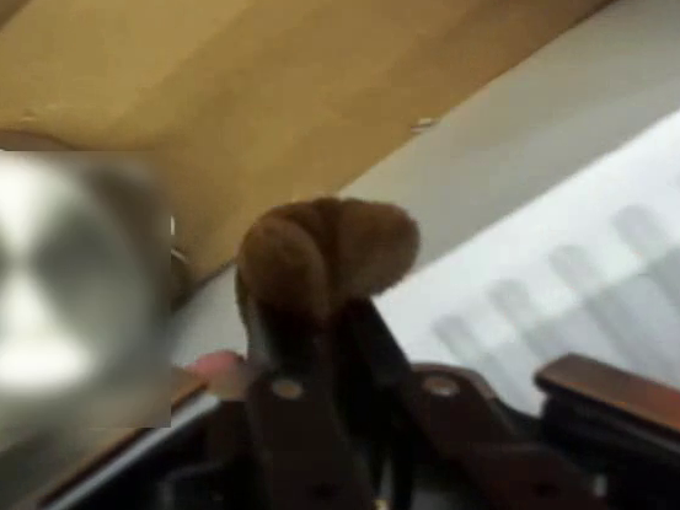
- camera range to the spot at pixel (194, 114) (centimetres): 33
- more distant: the spot at pixel (205, 463) or the spot at pixel (459, 30): spot at pixel (459, 30)
- the spot at pixel (369, 267) behind the spot at pixel (567, 402) (depth) (centimetres): 3
- distant one of the spot at pixel (637, 161), the spot at pixel (439, 203): spot at pixel (439, 203)
- the spot at pixel (459, 30) → the spot at pixel (637, 161) length (centimetres): 10
